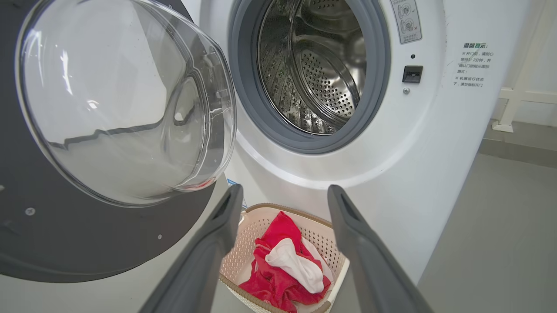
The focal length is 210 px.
closer to camera: the surface at (386, 42) or the surface at (167, 215)?

the surface at (386, 42)

Depth estimate for the surface at (233, 163), please. Report lengths in cm.

63.1 centimetres

In this image, which is closer: the surface at (387, 164) or the surface at (243, 259)?

the surface at (387, 164)

If you measured straight from the surface at (243, 259) to the surface at (420, 124) with a ruler, what would you get (cm)?

49.3 centimetres

distance from camera to the surface at (425, 135) (cm)?

28.9 centimetres

What's the spatial distance between the surface at (233, 163) and the surface at (387, 164) (cm)?

41.9 centimetres

